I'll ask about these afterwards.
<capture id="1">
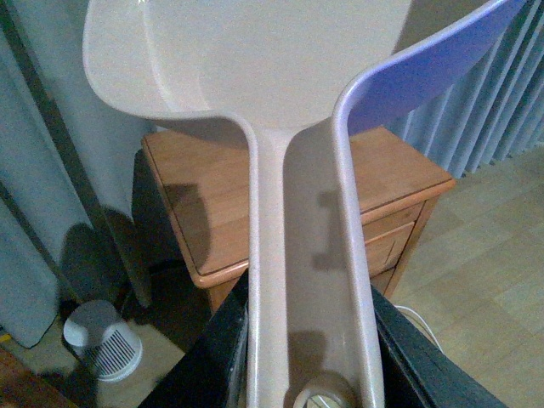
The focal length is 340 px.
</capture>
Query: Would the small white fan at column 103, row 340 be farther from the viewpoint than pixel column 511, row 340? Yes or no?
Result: no
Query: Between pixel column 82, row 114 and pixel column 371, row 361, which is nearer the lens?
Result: pixel column 371, row 361
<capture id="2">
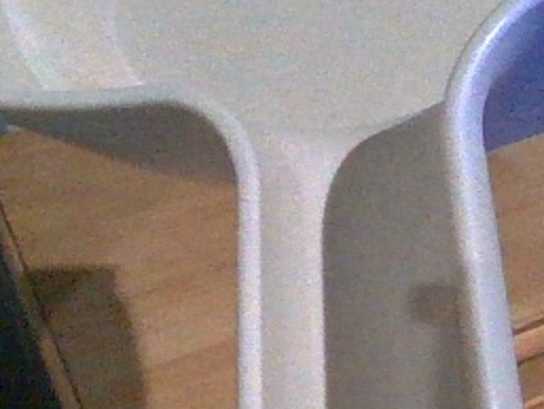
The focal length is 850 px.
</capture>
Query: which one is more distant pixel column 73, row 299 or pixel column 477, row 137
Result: pixel column 73, row 299
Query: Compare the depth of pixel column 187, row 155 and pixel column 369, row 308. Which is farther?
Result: pixel column 187, row 155
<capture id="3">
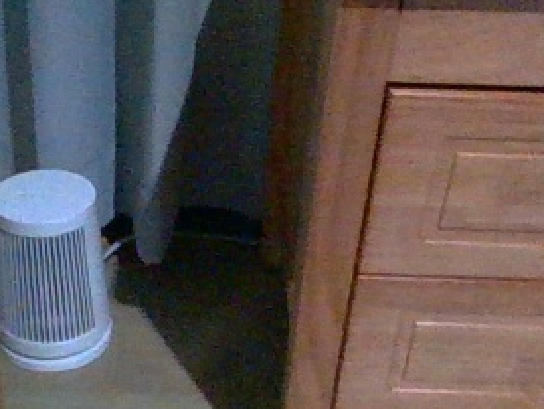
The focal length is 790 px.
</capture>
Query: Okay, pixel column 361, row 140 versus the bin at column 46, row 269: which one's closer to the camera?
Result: pixel column 361, row 140
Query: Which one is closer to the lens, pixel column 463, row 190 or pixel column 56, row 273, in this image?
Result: pixel column 463, row 190
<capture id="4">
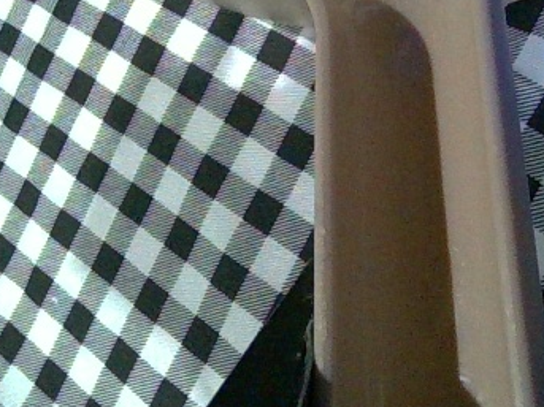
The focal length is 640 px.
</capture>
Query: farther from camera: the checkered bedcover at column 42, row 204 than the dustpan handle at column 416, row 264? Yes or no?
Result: yes
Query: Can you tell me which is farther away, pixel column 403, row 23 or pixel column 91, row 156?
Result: pixel column 91, row 156
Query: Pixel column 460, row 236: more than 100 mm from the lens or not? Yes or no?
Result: no
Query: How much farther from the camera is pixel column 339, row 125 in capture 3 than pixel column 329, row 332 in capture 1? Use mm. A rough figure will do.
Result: 439 mm
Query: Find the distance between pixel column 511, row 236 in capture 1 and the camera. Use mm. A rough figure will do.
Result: 1194 mm
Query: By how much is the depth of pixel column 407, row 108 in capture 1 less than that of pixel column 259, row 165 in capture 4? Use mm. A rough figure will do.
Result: 76 mm
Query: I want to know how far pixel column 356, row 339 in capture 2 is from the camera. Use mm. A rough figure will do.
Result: 96 mm
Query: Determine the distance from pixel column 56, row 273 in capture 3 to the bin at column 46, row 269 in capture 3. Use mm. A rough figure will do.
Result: 12 mm
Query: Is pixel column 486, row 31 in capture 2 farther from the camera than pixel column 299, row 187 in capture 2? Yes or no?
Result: no
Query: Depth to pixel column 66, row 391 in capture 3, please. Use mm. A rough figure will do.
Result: 811 mm
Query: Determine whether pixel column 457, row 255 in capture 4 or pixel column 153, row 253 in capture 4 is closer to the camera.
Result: pixel column 457, row 255 in capture 4
